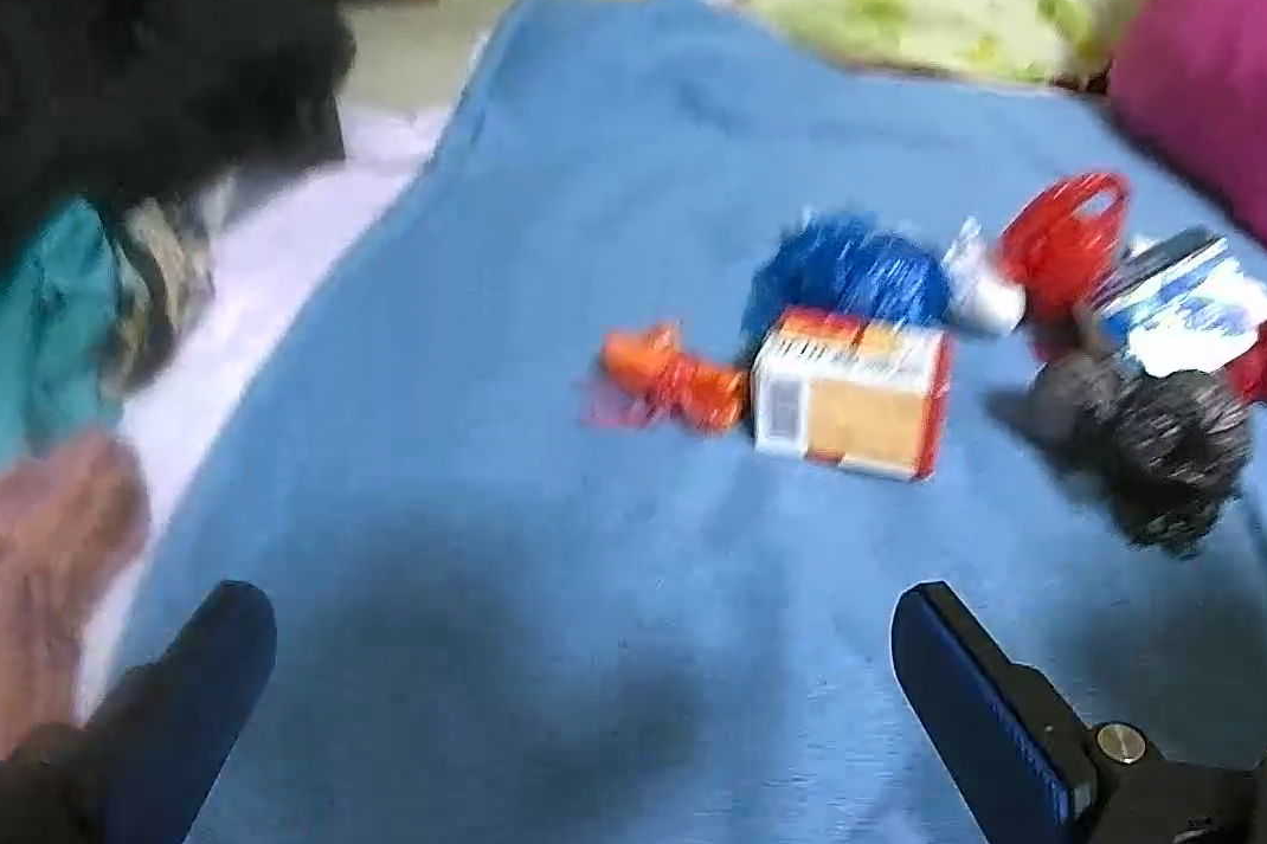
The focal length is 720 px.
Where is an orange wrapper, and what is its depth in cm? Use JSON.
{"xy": [664, 385], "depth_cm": 33.5}
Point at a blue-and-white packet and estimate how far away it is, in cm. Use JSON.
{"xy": [1185, 302], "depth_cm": 26.4}
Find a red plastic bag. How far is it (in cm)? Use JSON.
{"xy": [1067, 243], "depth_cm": 30.4}
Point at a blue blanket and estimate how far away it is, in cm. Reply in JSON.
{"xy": [534, 302], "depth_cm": 41.9}
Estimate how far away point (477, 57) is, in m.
0.66
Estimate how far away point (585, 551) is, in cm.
28.9
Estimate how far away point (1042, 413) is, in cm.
27.1
